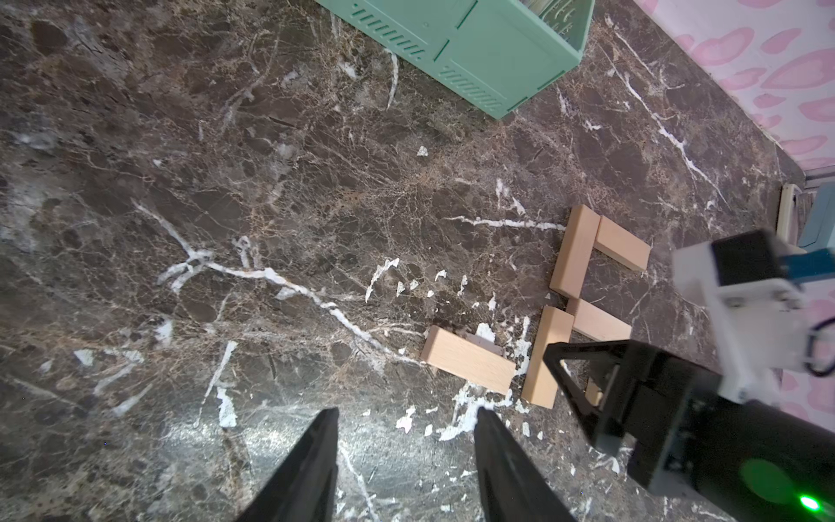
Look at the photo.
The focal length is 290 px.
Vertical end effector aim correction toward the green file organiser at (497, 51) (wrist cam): up
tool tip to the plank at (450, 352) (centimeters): 15.6
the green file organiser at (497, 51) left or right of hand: right
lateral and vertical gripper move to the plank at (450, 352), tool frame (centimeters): right: 3.5 and down: 8.7
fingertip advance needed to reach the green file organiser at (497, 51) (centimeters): 19.3
